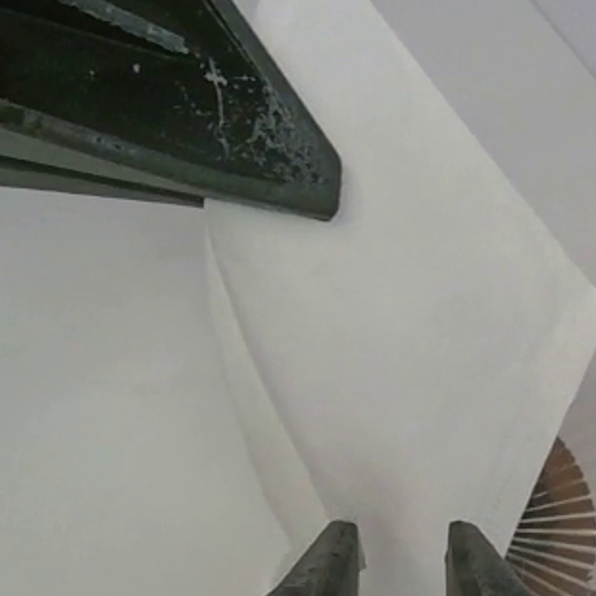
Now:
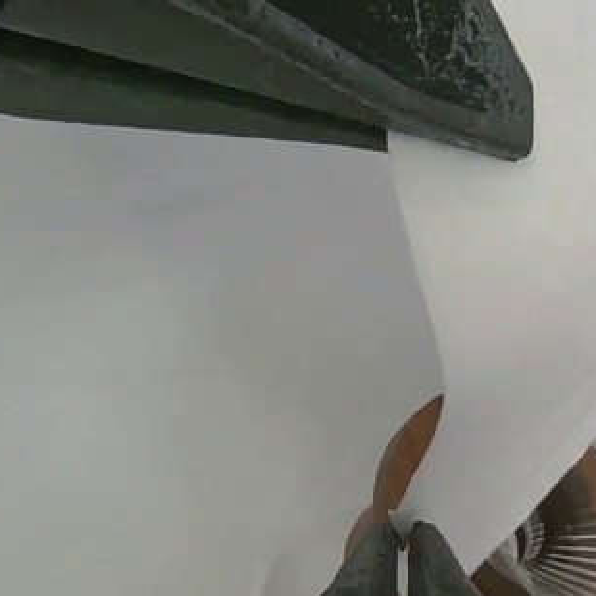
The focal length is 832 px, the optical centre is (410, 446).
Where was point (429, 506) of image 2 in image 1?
moved
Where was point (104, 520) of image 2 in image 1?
[125, 509]
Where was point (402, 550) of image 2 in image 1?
on the gripper
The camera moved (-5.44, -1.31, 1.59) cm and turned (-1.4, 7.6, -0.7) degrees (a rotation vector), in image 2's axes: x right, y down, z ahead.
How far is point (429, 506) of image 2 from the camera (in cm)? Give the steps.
Same point in image 1: it moved, so can't triangulate
Depth ~ 15.2 cm
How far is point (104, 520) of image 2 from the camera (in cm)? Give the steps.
Same point in image 1: (125, 509)
Lens distortion: small
Corrected for the turn = (125, 509) rotated by (1.4, -7.6, 0.7) degrees = (-5, 487)
Shift in x = -5 - 104 = -109 px
Pixels from centre = -5 - 410 = -415 px
Depth = (focal length * move right - pixels from centre * move ahead) / shift = (832 * (-5.44) - (-415) * 1.59) / (-109) = (-4526.08 - (-659.85)) / (-109) = -3866.23 / (-109) = 35.5 cm
